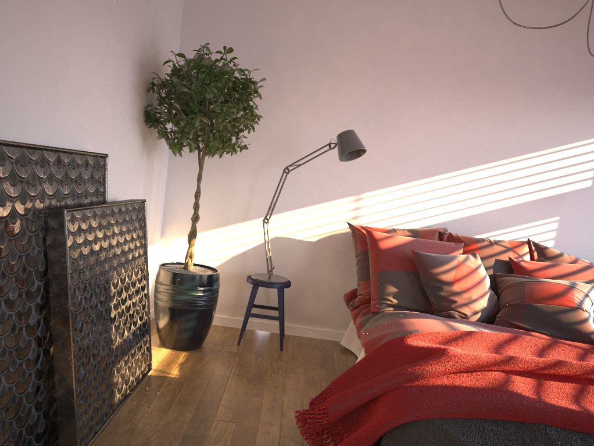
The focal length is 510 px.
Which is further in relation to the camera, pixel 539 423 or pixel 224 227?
pixel 224 227

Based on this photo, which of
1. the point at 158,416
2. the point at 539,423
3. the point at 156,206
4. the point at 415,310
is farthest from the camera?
the point at 156,206

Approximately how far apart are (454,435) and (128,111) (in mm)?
2417

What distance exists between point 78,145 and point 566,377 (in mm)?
2414

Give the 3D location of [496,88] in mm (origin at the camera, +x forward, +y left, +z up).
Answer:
(3965, -1509, 1019)

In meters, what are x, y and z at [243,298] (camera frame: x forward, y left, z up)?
(4.12, 0.43, -0.60)

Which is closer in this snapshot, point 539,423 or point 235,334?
point 539,423

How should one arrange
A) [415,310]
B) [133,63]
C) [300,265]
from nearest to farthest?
[133,63]
[415,310]
[300,265]

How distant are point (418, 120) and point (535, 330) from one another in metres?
1.79

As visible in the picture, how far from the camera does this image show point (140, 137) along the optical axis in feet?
10.9

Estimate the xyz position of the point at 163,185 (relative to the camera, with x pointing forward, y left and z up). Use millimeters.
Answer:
(3981, 1026, 289)

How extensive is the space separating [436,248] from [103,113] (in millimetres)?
2284

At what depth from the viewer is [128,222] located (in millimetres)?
2713

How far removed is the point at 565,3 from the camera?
3.91 meters

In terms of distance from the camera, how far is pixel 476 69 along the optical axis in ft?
13.0

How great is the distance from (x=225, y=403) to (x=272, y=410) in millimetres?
258

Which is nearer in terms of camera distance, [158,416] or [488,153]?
[158,416]

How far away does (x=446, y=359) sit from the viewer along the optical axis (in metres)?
2.11

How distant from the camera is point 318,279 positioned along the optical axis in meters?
4.10

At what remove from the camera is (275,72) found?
156 inches

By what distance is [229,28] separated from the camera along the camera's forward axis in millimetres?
3951

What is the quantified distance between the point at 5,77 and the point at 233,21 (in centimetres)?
244

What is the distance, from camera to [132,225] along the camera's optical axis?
2788 mm
